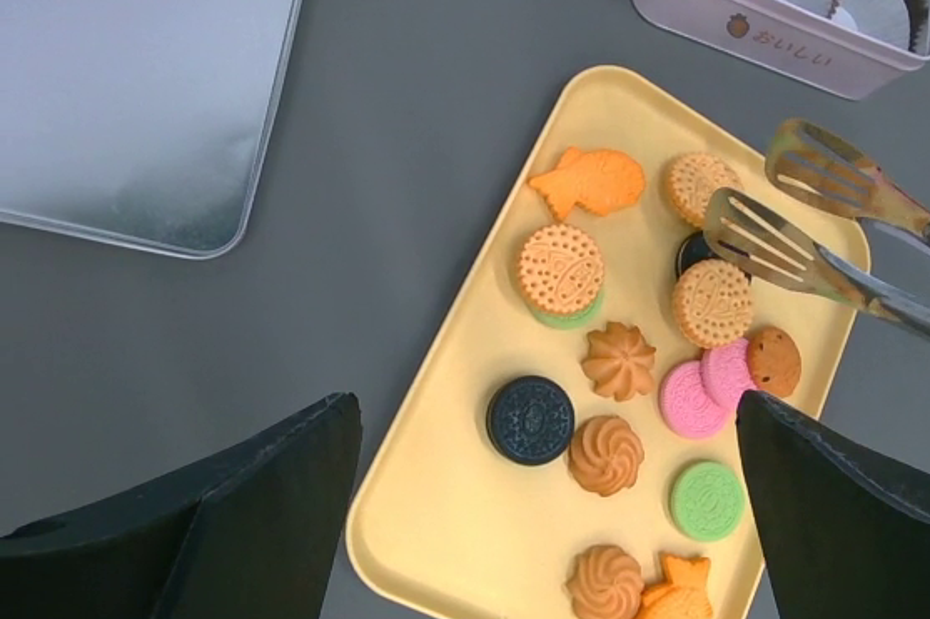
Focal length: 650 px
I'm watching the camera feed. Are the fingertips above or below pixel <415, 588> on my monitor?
The fingertips appear above pixel <415, 588> in the image.
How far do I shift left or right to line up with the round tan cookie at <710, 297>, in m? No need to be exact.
My estimate is 0.09 metres right.
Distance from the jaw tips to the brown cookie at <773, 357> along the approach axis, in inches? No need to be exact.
6 inches forward.
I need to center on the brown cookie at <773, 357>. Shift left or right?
Right, I think.
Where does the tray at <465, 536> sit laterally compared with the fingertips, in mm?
40 millimetres left, more or less.
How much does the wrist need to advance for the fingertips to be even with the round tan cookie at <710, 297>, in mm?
Still 158 millimetres.
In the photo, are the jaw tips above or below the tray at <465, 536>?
In the photo, the jaw tips are above the tray at <465, 536>.
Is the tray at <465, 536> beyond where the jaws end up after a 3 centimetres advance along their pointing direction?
yep
